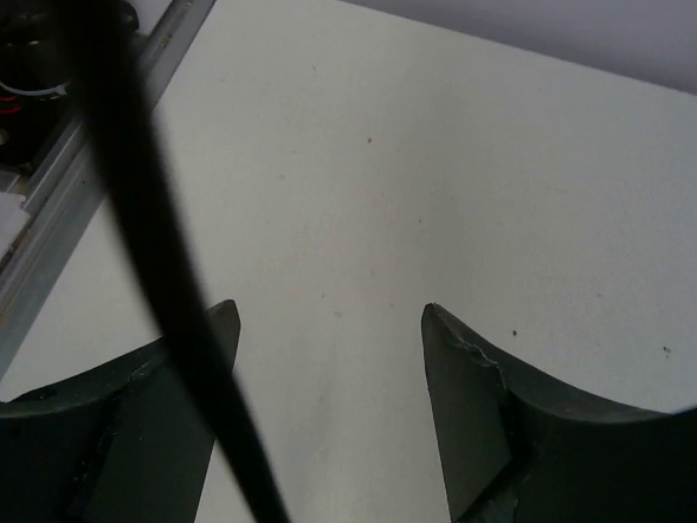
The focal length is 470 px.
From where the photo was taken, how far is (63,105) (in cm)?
41.0

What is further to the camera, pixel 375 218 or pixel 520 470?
pixel 375 218

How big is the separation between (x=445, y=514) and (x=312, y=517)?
8.6 centimetres

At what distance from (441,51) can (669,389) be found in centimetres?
45.2

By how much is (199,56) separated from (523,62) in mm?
412

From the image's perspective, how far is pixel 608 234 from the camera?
0.464 meters

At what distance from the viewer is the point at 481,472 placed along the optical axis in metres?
0.087

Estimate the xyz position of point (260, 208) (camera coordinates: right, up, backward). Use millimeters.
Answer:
(-75, 45, -399)

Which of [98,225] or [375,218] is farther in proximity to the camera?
[375,218]

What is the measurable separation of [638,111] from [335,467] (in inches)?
23.33

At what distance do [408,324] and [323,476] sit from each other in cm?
12.9

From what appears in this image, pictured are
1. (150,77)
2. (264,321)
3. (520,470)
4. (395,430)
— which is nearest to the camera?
(520,470)

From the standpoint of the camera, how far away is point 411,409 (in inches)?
12.90

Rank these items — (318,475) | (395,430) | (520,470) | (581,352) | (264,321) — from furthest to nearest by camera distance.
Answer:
(581,352), (264,321), (395,430), (318,475), (520,470)

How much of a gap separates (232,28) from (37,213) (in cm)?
30.5

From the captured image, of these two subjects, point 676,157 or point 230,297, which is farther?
point 676,157

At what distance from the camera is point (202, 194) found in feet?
1.293

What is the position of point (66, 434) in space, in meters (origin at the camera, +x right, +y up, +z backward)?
(-0.037, -0.023, -0.060)

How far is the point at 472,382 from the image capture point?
0.302 ft

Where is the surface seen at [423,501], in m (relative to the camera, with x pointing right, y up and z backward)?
(0.048, -0.155, -0.297)

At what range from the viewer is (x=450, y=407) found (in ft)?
0.370

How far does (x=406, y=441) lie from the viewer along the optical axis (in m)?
0.315

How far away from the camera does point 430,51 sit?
0.582 meters
